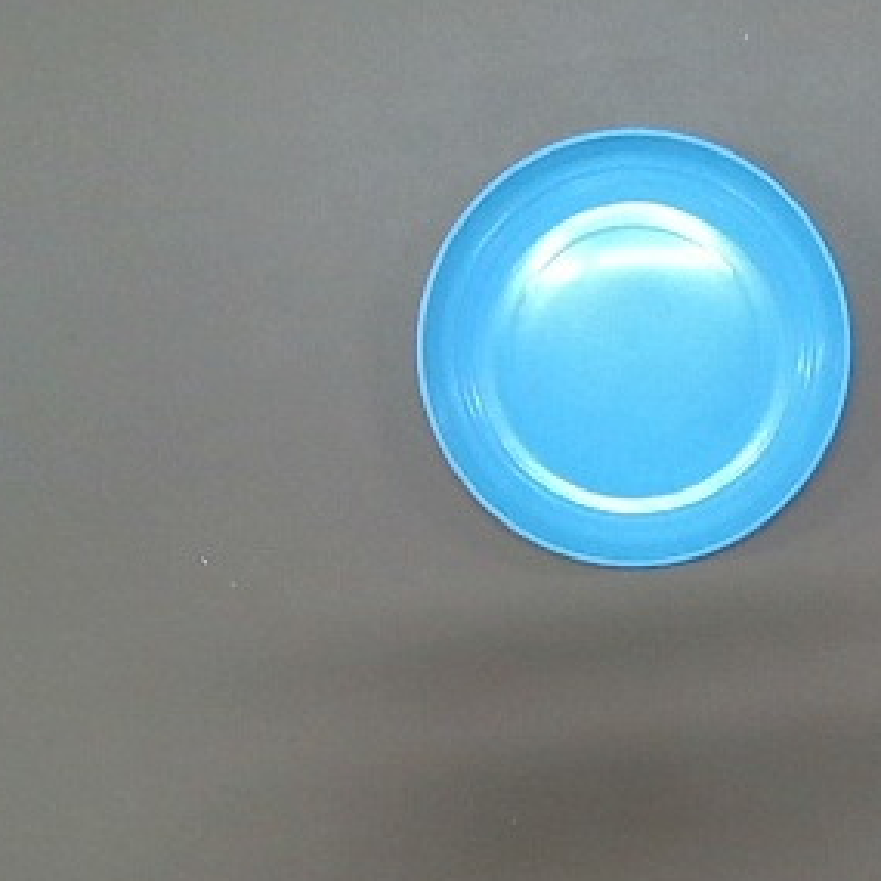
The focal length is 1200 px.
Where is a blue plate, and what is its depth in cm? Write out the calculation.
Position in the image: (638, 301)
Edges: (633, 131), (633, 564)
Span in the image = 564 - 131 = 433 px
Actual span ~ 19.7 cm
Distance from the camera = focal length * actual span / span in the image = 1200 * 19.7 / 433 = 54.6 cm
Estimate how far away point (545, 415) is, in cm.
56.8
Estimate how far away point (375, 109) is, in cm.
55.5
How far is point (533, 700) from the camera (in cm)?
59.8
